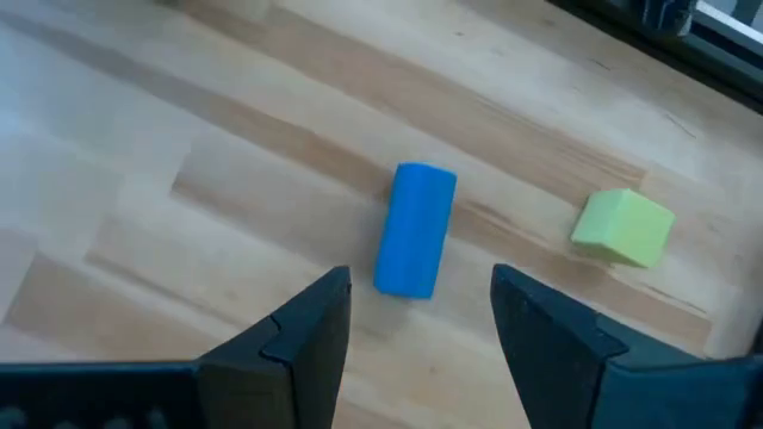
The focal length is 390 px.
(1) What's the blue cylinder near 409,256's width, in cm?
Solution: About 2.8 cm.
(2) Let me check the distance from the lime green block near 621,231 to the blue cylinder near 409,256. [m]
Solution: The distance is about 0.104 m.
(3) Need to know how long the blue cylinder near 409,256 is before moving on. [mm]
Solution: around 61 mm
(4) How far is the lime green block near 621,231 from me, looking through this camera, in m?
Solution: It's about 0.187 m away.
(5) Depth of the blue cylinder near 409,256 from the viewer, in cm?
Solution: Approximately 18.0 cm.
